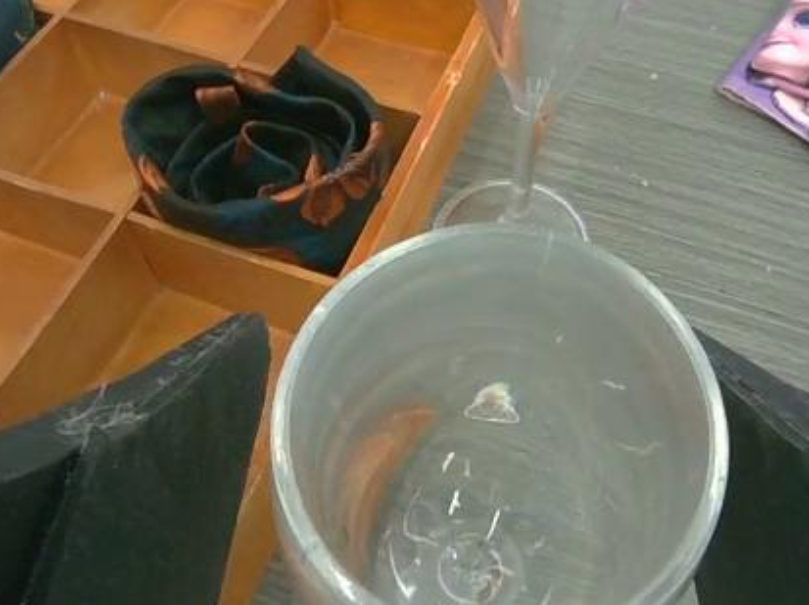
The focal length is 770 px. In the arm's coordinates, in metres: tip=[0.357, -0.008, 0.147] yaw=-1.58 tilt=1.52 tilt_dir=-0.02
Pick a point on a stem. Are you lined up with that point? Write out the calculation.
Stem: pixel (531, 130)
Where the gripper would land, going straight down: (439, 538)
Offset right in the image ≈ 0.026 m
Offset up in the image ≈ 0.114 m
Image right, in the arm's axes = (cos(yaw), sin(yaw)) = (cos(-1.58), sin(-1.58)) = (-0.009, -1.000)
Image up, in the arm's axes = (-sin(yaw), cos(yaw)) = (1.000, -0.009)
Move = offset right × image right + offset up × image up = 0.026 × (-0.009, -1.000) + 0.114 × (1.000, -0.009) = (0.114, -0.027) m
New position = tip + move = (0.357, -0.008) + (0.114, -0.027) = (0.471, -0.035) m
Distance to move = √(0.114² + (-0.027)²) = 0.117 m
Lined up (within 0.02 m)? 0.117 ≥ 0.02, so no
